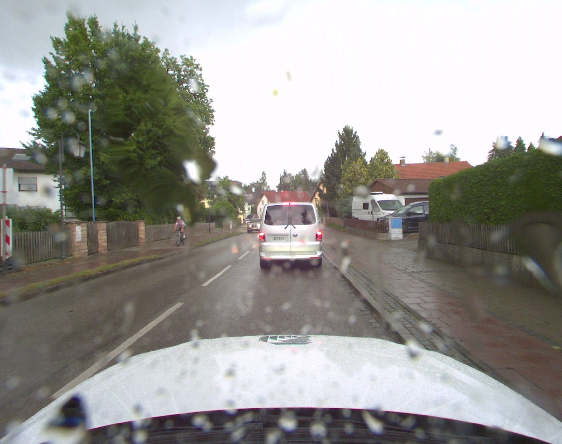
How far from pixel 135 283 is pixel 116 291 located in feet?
2.46

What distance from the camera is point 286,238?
8784 millimetres

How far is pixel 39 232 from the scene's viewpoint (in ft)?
34.7

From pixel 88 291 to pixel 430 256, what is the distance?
9.49 meters

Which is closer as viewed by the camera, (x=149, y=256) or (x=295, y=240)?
(x=295, y=240)

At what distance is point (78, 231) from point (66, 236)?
0.60 meters

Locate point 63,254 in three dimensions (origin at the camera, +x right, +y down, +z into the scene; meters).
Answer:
(-7.79, 1.15, 11.28)

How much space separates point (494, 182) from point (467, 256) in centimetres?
210

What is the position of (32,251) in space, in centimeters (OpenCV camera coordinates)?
(-809, 93, 1029)

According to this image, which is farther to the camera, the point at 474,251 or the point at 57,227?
the point at 57,227

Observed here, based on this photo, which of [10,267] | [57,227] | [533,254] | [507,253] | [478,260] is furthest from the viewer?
[57,227]

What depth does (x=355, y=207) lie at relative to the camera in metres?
25.3

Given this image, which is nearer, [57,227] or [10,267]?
[10,267]

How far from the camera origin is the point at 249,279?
8057 mm

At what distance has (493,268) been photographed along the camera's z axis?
23.1ft

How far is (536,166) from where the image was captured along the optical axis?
18.8 feet

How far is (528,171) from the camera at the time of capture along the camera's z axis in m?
5.94

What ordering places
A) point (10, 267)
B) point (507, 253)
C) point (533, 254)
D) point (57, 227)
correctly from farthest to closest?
point (57, 227)
point (10, 267)
point (507, 253)
point (533, 254)

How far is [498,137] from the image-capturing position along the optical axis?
191 ft

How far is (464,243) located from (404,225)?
32.5 feet

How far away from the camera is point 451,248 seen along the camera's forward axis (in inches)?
353

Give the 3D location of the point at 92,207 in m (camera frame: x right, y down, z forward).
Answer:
(-10.45, -0.80, 17.41)

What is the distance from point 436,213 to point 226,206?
135 ft
